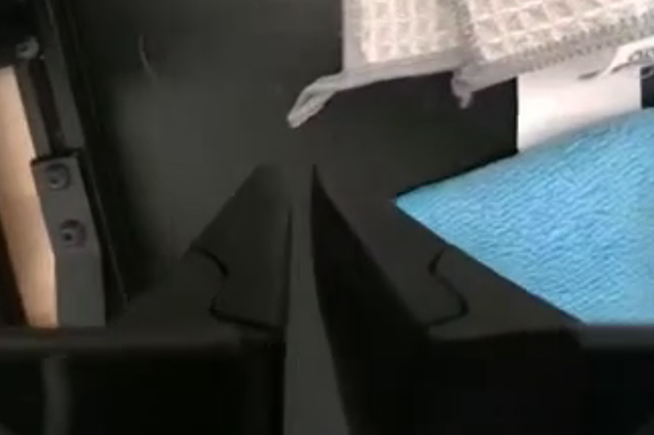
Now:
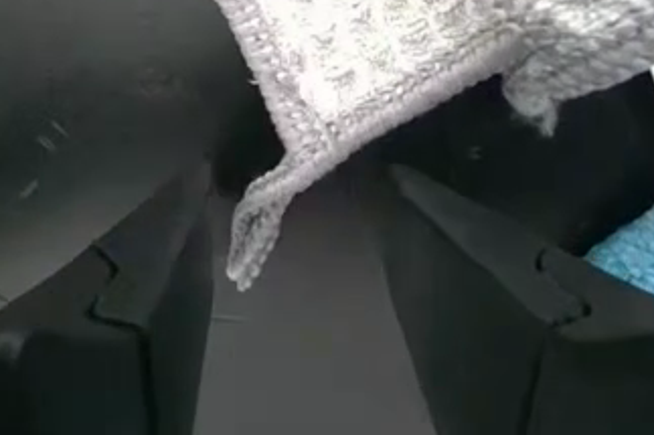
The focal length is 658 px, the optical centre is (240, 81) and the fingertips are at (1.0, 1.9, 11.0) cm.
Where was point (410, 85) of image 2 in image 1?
[411, 62]
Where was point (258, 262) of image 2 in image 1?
[310, 109]
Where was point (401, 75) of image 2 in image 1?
[410, 56]
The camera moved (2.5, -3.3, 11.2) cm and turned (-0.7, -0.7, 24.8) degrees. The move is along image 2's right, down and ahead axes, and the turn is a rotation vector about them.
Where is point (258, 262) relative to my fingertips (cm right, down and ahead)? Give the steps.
Same point in image 1: (310, 109)
Lens distortion: small
With the camera's turn undone = (310, 109) rotated by (0.7, 0.7, -24.8) degrees = (321, 68)
Disparity in y = 68 - 262 = -194 px
Pixels from centre = 68 - 81 = -13 px
Depth = (focal length · move down - pixels from centre · move ahead) / disparity = (658 · (-3.3) - (-13) · 11.2) / (-194) = (-2171.4 - (-145.6)) / (-194) = -2025.8 / (-194) = 10.4 cm
Right of the camera = (x - centre x) · depth / focal length = (258 - 240) · 10.4 / 658 = 0.3 cm
Down from the camera = (y - centre y) · depth / focal length = (262 - 81) · 10.4 / 658 = 2.9 cm
Offset = (right, down, depth) - fingertips = (0.3, 2.9, 10.4) - (1.0, 1.9, 11.0) = (-0.7, 1.0, -0.6) cm
Between the fingers? yes
